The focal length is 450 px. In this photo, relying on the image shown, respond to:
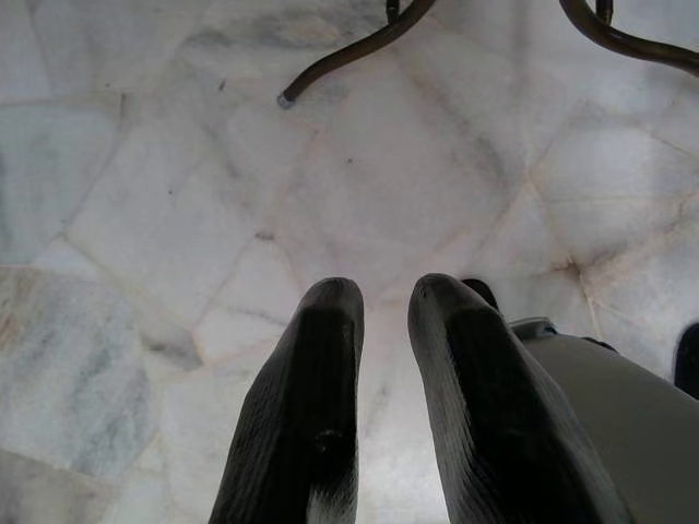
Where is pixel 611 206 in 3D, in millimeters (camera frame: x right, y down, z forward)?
(367, -76, 631)

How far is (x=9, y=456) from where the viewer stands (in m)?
0.80

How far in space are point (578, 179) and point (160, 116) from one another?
0.72 m

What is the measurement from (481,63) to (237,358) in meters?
0.60

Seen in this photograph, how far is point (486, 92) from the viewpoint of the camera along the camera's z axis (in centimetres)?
67.5

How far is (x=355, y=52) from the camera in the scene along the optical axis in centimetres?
66.1

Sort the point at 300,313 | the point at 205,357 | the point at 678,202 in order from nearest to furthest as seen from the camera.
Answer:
the point at 300,313 → the point at 678,202 → the point at 205,357

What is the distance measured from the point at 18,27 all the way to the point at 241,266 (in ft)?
2.33

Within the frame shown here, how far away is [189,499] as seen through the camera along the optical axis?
2.362ft

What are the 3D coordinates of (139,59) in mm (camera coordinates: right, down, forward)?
(-409, -381, 839)

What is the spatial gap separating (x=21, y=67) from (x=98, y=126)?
0.752ft

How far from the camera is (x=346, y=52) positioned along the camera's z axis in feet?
2.18

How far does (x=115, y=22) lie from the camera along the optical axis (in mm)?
857

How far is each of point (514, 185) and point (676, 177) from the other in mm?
219

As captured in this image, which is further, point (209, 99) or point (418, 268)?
point (209, 99)

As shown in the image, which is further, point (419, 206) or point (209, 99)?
point (209, 99)

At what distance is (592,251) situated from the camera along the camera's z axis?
0.63 meters

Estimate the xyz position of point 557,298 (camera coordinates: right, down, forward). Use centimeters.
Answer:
(29.0, 5.5, 63.0)

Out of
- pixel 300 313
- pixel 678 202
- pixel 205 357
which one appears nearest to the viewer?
pixel 300 313

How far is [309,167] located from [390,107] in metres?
0.16

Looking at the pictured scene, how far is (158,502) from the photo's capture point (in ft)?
2.40

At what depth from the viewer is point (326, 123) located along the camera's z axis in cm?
72.3

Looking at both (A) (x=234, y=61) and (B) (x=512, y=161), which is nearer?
(B) (x=512, y=161)
